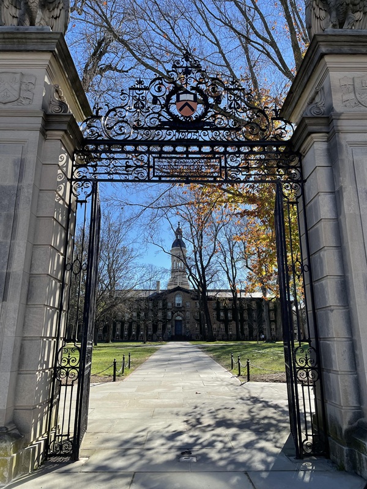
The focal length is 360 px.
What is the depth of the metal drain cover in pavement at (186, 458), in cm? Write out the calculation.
Edges: (179, 458), (196, 459)
Physical size ≈ 24.7 cm
Size in the image = √((196 - 179)² + (459 - 458)²) = 17 px
Depth = focal length × physical size / size in the image = 360 × 24.7 / 17 = 523.1 cm
